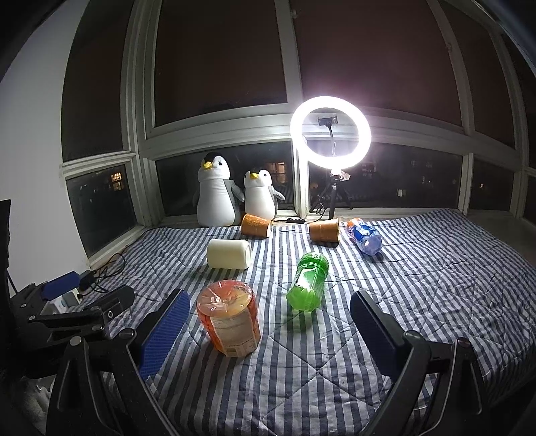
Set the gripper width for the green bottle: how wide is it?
5.8 centimetres or so.
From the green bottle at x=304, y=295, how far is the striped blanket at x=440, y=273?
Straight line: 36.6 centimetres.
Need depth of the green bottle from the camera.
It's about 34.1 centimetres away.
